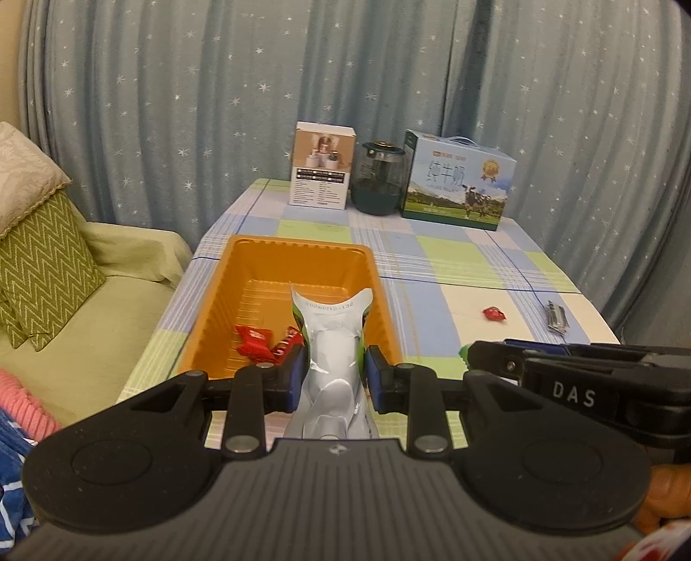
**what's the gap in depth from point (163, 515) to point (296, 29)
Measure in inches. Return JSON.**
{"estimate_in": 25.3}

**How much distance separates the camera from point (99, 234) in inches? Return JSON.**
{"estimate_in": 34.1}

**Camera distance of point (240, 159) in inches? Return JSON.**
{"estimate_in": 35.8}

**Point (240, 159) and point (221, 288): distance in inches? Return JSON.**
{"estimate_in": 26.6}

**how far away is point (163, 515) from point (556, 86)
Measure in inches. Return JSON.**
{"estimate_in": 46.9}

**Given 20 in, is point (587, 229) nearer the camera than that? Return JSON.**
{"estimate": false}

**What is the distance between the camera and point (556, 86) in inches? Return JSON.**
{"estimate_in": 28.8}

